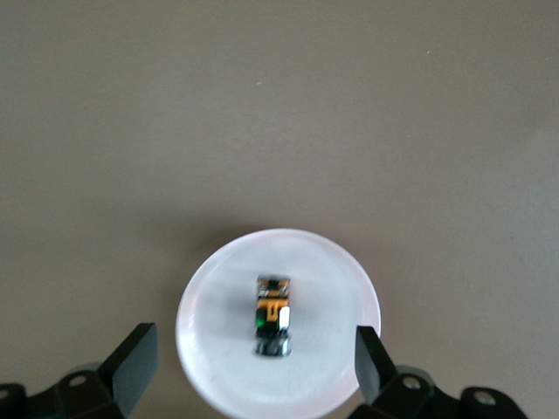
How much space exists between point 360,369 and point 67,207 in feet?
0.940

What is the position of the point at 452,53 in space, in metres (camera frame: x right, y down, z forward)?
(0.159, -0.147, 0.312)

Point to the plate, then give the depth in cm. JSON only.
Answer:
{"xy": [341, 288], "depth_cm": 31.6}

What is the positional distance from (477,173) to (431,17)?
0.152m

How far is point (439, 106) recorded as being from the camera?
31.5cm

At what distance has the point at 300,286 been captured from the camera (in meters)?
0.315

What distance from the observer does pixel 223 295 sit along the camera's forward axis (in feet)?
1.019

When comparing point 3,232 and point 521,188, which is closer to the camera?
point 3,232

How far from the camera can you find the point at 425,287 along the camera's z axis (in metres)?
0.329

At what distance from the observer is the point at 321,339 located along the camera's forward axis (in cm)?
32.1

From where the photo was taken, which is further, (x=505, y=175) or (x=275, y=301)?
(x=505, y=175)

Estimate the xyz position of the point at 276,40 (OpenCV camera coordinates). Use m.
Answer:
(-0.005, -0.153, 0.301)

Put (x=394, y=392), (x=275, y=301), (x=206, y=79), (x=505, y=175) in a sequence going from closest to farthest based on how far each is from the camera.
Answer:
(x=394, y=392) < (x=275, y=301) < (x=206, y=79) < (x=505, y=175)

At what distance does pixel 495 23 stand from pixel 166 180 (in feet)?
1.108

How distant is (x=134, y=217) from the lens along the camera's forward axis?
1.006 feet

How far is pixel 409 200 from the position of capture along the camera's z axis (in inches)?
12.63

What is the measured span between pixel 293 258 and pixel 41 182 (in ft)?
0.776

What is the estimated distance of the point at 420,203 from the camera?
0.322 m
